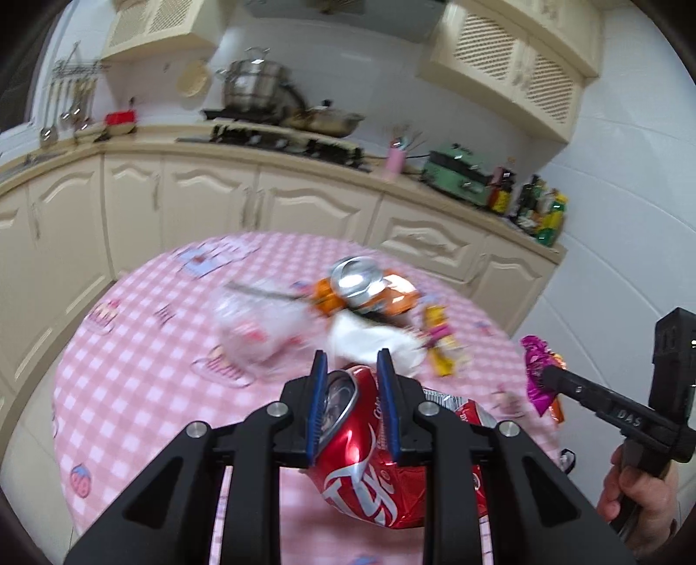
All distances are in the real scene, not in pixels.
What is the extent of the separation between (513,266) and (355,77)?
113.1 centimetres

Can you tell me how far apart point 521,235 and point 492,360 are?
0.785 m

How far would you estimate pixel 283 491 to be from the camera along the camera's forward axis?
13.6cm

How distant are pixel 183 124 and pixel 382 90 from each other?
1.102 metres

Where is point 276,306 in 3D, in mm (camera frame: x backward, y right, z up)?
(-222, -64, -13)

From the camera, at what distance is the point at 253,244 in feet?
1.293

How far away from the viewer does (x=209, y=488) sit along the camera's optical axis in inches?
1.90

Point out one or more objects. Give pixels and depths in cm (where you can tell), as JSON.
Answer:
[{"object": "crushed red can", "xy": [370, 461]}, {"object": "yellow packet", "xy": [437, 339], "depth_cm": 29.1}, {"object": "clear plastic bag", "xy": [257, 326]}]

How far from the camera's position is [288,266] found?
0.369 metres

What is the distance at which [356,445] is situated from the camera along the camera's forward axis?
8.3 cm

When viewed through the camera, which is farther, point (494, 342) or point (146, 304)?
point (494, 342)

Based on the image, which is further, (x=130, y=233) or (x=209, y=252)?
(x=130, y=233)

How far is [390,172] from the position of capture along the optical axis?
1053mm

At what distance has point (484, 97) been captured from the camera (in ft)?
2.921

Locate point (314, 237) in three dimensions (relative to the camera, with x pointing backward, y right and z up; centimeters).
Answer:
(-47.3, -6.6, 9.6)

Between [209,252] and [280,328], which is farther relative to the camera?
[209,252]

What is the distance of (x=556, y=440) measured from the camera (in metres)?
0.210

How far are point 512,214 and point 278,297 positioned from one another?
3.932 feet
